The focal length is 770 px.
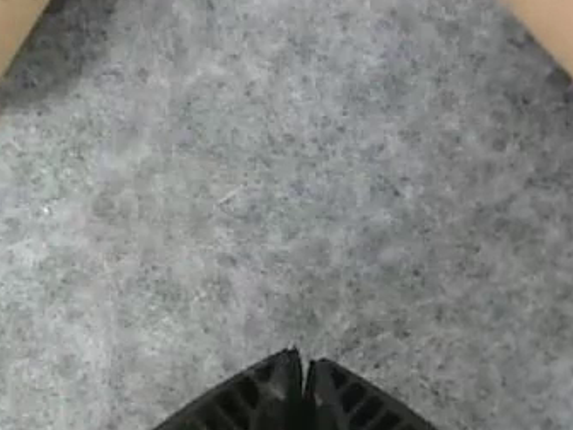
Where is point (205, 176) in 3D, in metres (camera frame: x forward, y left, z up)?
(0.151, 0.016, 0.007)

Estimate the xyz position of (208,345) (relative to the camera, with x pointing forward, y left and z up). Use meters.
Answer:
(0.145, 0.014, -0.024)

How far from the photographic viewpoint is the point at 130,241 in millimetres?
151

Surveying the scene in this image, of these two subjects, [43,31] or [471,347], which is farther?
[43,31]

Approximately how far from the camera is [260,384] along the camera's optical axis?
119 mm

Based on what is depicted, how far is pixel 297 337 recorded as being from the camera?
14.2cm

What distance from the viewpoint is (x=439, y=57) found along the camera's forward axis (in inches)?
5.85

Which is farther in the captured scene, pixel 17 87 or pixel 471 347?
pixel 17 87

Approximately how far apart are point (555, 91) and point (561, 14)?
0.106 feet

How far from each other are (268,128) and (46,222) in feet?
0.153

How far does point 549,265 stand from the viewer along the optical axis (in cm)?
13.8

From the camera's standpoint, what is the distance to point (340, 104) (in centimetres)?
15.0

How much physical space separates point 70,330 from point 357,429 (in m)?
0.064

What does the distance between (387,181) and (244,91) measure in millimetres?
33

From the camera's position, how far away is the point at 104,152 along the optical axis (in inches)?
6.13

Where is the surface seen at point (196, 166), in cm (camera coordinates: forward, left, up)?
(15.2, 1.7, 0.9)

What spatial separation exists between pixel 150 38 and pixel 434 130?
5.9cm

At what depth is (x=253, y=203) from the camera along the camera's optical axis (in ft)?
0.487

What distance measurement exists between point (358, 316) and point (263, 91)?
1.88 inches

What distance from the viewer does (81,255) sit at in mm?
152
